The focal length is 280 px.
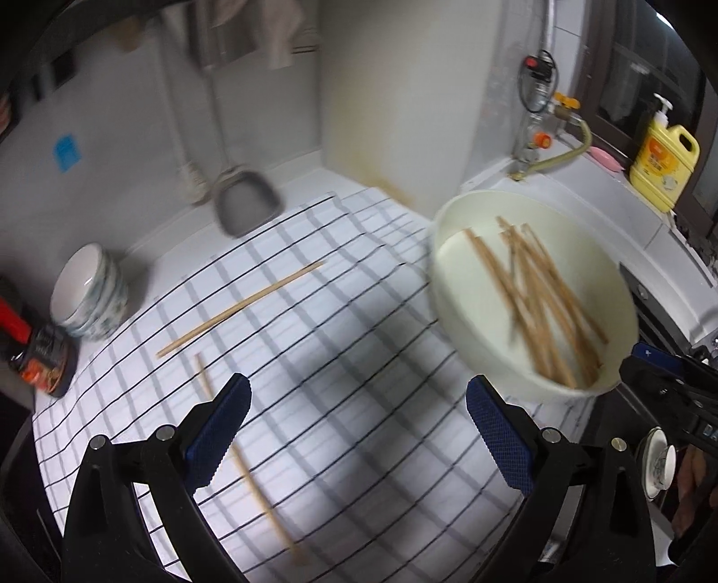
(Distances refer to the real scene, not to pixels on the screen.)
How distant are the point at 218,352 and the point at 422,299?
0.24 metres

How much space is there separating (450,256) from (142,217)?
1.451 ft

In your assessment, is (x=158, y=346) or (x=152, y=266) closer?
(x=158, y=346)

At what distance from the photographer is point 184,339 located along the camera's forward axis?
0.885ft

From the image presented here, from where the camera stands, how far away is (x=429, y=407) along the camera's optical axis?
243 mm

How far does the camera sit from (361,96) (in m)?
0.33

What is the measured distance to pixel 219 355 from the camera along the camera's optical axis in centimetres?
26.7

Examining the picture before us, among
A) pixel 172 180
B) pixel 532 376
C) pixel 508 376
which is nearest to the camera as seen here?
pixel 532 376

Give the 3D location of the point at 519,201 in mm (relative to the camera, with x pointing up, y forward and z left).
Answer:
(143, 332, -233)

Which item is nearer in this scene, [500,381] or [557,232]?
[500,381]

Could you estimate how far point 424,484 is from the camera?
199mm

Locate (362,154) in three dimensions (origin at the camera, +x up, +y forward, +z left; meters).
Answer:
(0.241, 0.409, -0.006)

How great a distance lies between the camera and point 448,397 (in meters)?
0.25

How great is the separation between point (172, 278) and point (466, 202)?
16.43 inches

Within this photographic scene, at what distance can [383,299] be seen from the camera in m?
0.31

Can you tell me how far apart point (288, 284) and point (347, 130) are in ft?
0.92

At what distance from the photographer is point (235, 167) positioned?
32.5cm
